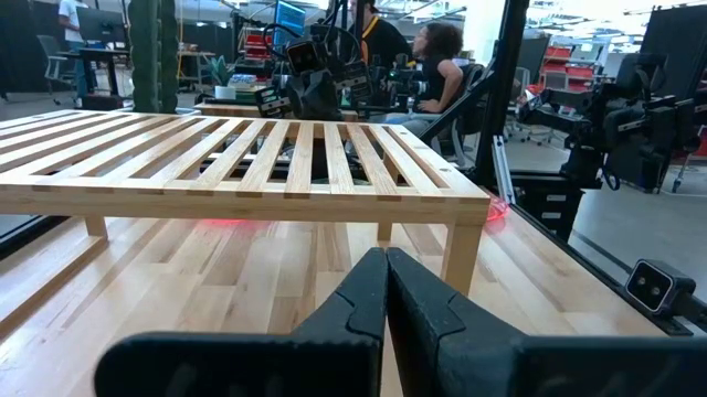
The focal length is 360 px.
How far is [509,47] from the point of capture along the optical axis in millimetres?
699

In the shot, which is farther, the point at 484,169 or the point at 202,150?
the point at 484,169

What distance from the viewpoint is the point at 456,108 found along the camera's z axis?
0.73 m

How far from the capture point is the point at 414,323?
7.1 centimetres

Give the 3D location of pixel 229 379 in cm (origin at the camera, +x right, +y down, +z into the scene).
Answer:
(-1.2, 1.8, 3.5)

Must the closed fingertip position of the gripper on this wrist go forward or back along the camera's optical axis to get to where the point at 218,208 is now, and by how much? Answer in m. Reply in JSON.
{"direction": "forward", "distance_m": 0.104}

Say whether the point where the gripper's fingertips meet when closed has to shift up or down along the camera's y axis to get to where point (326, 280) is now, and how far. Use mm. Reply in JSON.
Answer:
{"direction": "down", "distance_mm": 74}

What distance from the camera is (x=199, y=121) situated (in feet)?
1.30

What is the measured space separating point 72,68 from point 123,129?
647.1 cm

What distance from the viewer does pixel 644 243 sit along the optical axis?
2.58 m

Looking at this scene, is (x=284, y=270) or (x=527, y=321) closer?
(x=527, y=321)

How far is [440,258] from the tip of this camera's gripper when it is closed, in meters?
0.39

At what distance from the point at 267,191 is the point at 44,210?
0.13m

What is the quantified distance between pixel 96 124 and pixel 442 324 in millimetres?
407

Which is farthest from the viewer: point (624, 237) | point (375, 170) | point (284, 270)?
point (624, 237)

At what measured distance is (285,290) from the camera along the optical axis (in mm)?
396

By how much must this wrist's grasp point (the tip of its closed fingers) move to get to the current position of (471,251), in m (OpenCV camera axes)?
(0.070, 0.016, 0.138)

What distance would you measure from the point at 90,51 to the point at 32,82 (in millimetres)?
1108

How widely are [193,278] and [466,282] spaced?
0.992 ft

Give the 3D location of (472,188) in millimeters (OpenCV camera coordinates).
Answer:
(78, -9, 241)

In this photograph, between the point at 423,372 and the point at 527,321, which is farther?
the point at 527,321

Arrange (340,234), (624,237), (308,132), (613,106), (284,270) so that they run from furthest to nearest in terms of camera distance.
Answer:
(624,237) > (613,106) > (340,234) > (284,270) > (308,132)

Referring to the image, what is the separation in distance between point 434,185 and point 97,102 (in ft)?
19.74

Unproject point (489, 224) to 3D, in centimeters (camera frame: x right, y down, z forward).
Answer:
(22.3, 3.9, 59.5)

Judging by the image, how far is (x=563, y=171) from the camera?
2.709 feet

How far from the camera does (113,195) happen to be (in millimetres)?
206

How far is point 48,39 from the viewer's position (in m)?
4.94
